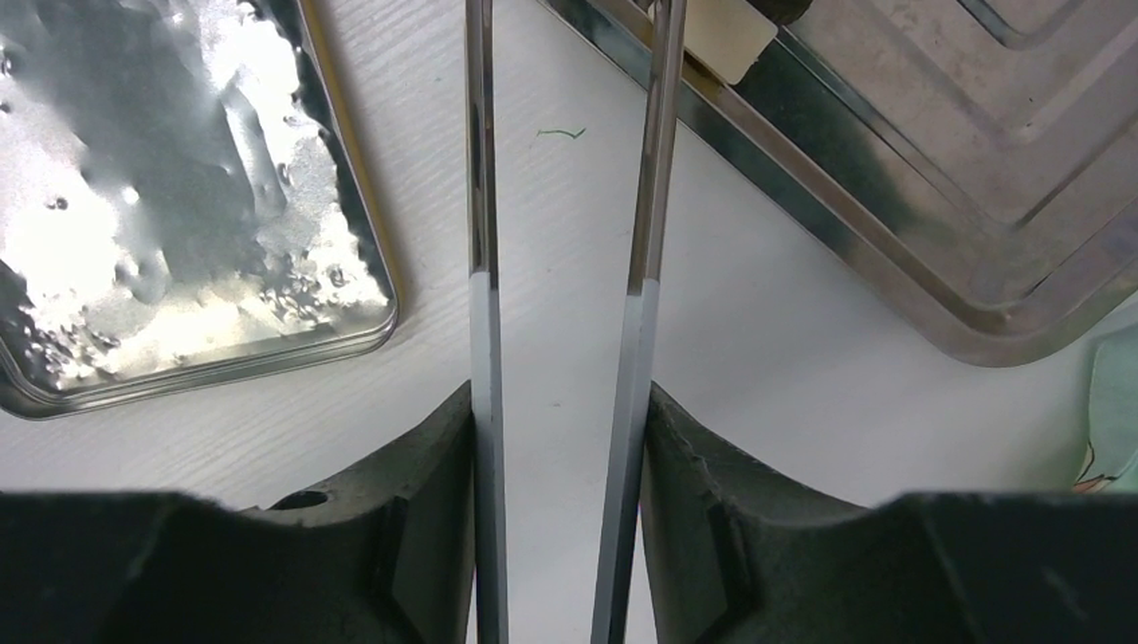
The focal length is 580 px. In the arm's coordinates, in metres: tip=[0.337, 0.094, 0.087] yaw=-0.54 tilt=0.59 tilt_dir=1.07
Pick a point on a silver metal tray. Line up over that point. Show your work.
Silver metal tray: at (926, 121)
Going straight down, the gripper lands at: (567, 307)
Gap right in the image ≈ 0.123 m
Gap up in the image ≈ 0.069 m
Image right, in the arm's axes = (cos(yaw), sin(yaw)) = (cos(-0.54), sin(-0.54)) = (0.858, -0.514)
Image up, in the arm's axes = (-sin(yaw), cos(yaw)) = (0.514, 0.858)
Move = gap right × image right + gap up × image up = 0.123 × (0.858, -0.514) + 0.069 × (0.514, 0.858) = (0.141, -0.004) m
Target = tip + move = (0.337, 0.094) + (0.141, -0.004) = (0.478, 0.090) m
Distance to move = √(0.141² + (-0.004)²) = 0.141 m
Already lined up (within 0.02 m)? 0.141 ≥ 0.02, so no
